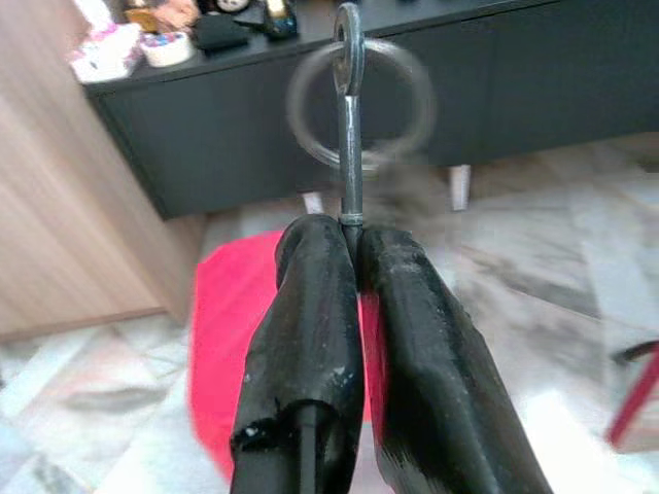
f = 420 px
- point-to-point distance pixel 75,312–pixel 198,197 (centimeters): 40.6
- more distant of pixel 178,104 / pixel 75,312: pixel 75,312
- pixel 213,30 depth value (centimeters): 83.5
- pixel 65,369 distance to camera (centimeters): 102.7
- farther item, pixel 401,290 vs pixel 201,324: pixel 201,324
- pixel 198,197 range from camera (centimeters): 98.2
